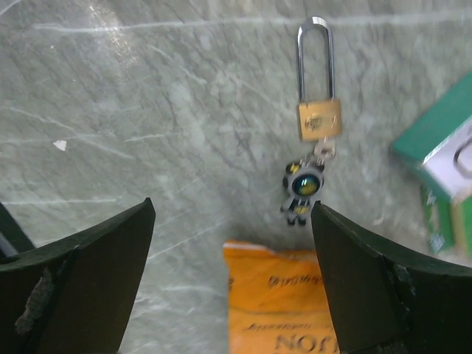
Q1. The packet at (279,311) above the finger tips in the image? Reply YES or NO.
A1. NO.

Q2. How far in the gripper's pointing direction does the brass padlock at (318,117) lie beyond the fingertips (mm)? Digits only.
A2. 82

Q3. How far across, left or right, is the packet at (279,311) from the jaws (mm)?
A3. right: 37

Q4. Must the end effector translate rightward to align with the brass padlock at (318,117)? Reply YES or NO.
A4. YES.

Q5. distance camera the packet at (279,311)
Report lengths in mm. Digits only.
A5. 241

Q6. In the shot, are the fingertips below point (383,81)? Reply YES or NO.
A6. YES.

